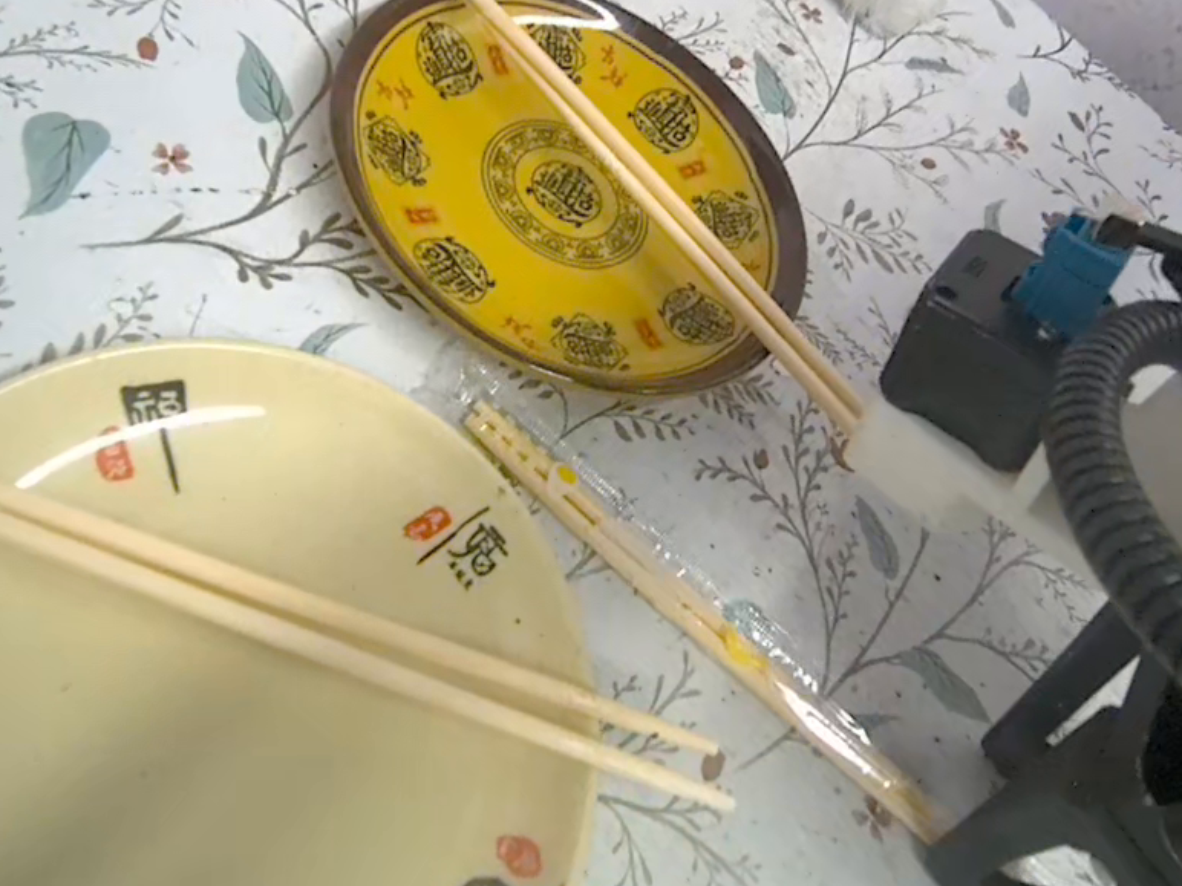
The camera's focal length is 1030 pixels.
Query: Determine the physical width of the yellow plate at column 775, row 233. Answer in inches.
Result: ~5.9 inches
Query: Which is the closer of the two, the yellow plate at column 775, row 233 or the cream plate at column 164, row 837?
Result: The cream plate
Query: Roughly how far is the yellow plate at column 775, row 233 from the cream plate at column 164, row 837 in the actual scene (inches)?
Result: ~9.1 inches
